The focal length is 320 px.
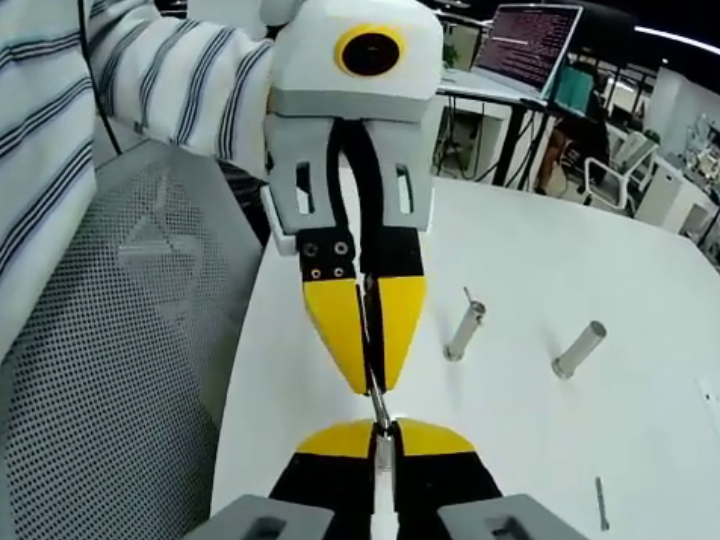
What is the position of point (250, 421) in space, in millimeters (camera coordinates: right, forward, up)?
(-80, 205, -109)

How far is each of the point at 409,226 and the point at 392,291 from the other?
3.0 cm

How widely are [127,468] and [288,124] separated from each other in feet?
0.761

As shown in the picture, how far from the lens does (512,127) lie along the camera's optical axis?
0.711 metres

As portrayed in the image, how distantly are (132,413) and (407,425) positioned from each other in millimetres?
189

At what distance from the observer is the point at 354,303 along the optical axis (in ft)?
0.397

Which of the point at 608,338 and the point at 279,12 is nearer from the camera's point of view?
the point at 279,12

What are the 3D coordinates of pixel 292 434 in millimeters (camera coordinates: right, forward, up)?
(-48, 202, -116)

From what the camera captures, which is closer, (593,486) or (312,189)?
(312,189)

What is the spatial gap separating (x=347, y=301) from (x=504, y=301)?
26.0 centimetres

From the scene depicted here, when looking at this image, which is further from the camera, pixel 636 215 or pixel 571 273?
pixel 636 215

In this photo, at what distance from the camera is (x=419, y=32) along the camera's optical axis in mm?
96

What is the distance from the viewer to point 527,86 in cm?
51.2

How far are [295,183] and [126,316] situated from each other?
165mm

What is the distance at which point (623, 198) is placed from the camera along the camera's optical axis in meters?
1.527

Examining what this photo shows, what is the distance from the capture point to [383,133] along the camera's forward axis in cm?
14.6

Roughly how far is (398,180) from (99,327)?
209 mm

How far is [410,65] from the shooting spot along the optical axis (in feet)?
0.363

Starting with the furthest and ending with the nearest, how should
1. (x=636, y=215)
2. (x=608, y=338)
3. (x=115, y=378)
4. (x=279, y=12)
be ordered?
1. (x=636, y=215)
2. (x=608, y=338)
3. (x=115, y=378)
4. (x=279, y=12)

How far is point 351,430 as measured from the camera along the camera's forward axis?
0.097m

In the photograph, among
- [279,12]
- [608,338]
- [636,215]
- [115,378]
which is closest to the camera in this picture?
[279,12]

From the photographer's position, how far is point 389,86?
4.81 inches

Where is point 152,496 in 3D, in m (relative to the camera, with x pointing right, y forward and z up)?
(-0.146, 0.144, -0.155)
